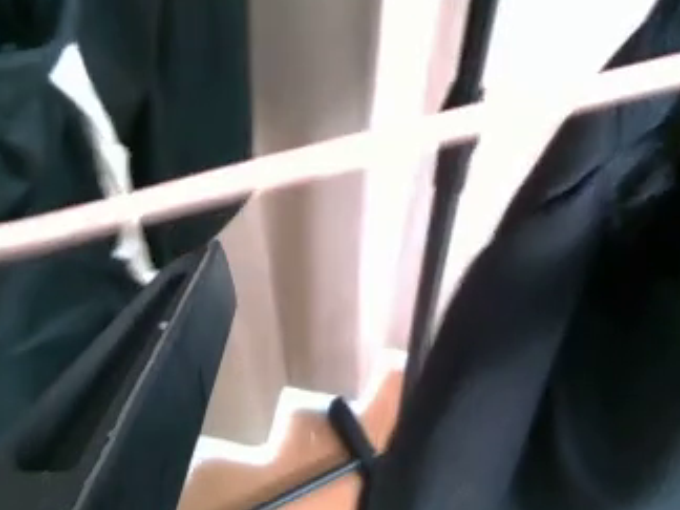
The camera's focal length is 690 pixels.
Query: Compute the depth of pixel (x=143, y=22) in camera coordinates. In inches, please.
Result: It's about 15.8 in away.
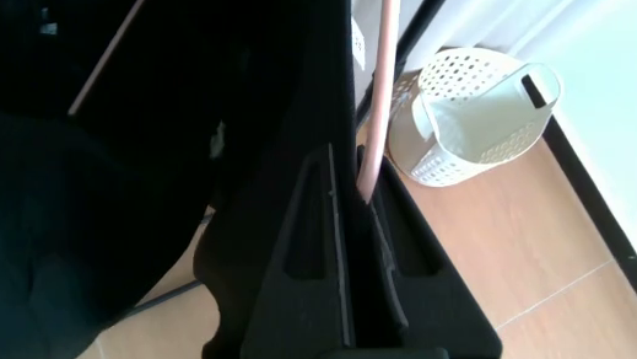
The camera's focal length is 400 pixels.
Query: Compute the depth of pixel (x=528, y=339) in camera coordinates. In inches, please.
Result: It's about 51.1 in away.
